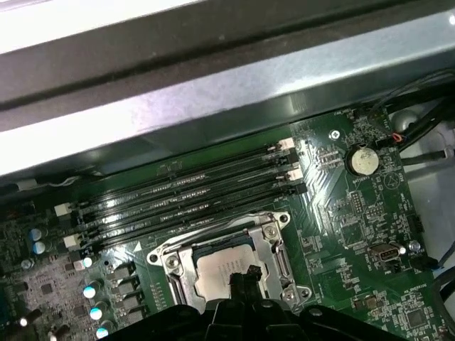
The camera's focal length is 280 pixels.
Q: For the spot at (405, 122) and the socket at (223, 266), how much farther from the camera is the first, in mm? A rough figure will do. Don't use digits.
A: Thirty millimetres.
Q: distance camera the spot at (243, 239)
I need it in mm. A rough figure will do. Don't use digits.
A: One hundred ninety-three millimetres.
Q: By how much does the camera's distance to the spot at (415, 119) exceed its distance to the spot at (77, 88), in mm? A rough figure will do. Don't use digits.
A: One hundred seventy-five millimetres.
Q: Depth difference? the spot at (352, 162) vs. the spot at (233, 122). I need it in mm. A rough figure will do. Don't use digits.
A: Fifty-eight millimetres.
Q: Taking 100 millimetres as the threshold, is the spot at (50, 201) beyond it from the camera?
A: Yes.
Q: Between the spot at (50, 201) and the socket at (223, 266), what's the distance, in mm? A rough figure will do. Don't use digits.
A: One hundred twenty-seven millimetres.
